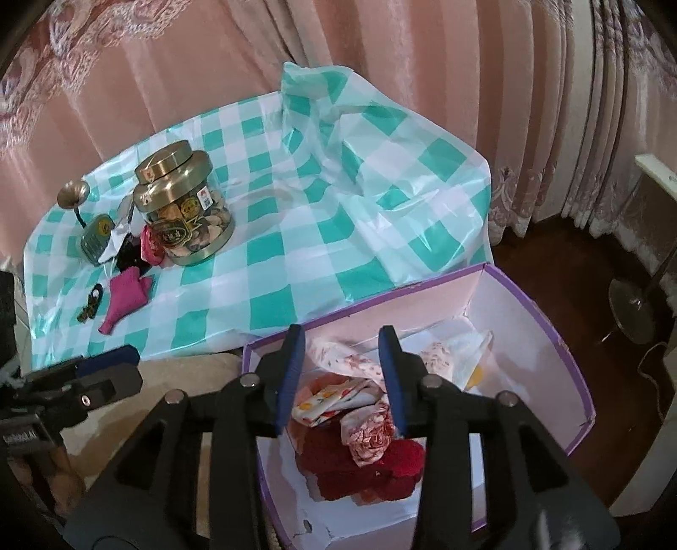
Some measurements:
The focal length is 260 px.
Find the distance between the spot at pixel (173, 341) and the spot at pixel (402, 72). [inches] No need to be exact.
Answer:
26
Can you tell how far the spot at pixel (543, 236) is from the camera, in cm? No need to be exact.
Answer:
113
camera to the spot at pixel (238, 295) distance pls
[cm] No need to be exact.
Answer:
31
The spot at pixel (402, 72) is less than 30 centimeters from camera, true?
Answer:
No
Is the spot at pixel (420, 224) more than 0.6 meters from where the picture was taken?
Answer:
No
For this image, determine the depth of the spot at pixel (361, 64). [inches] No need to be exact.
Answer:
17
